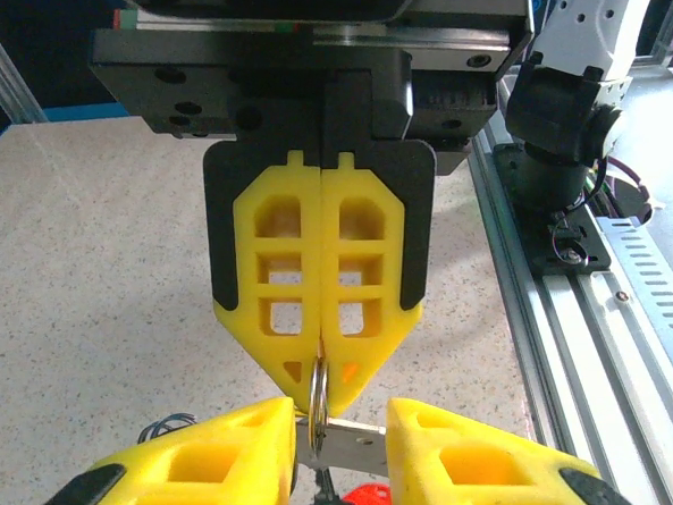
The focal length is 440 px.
Query: Depth-wise, which is further back, the spot at <563, 43> or the spot at <377, 118>?
Result: The spot at <563, 43>
Query: How far away from the viewer does the spot at <449, 464> sit? [mm]
Result: Roughly 70 millimetres
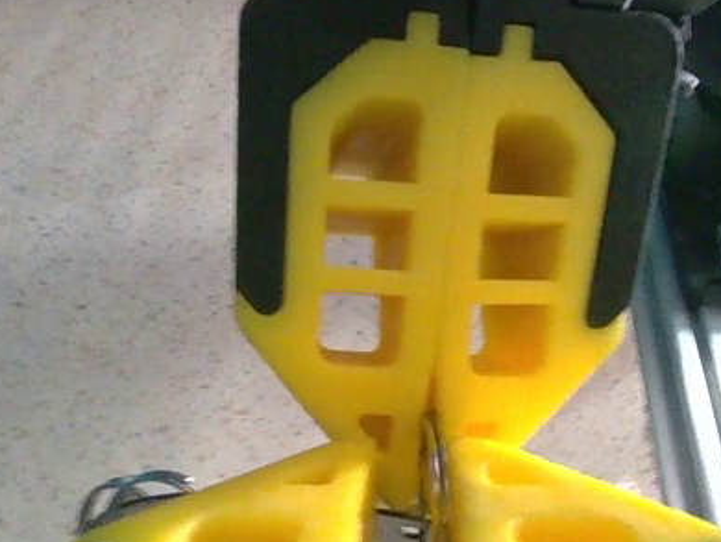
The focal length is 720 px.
Query: How far away from the viewer does the spot at <376, 148> sit? [mm]
Result: Roughly 90 millimetres
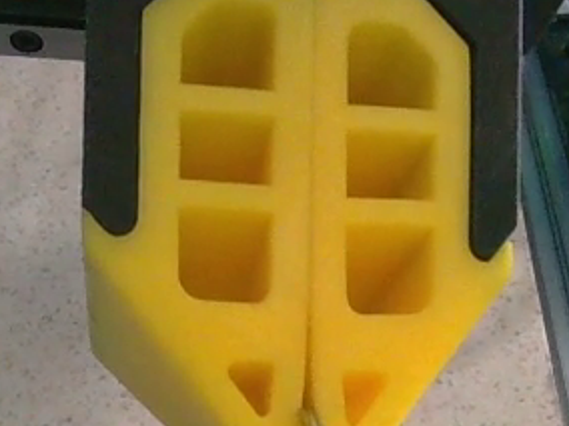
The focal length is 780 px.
Query: How far away from the viewer does the spot at <13, 79> sit? [mm]
Result: Roughly 556 millimetres
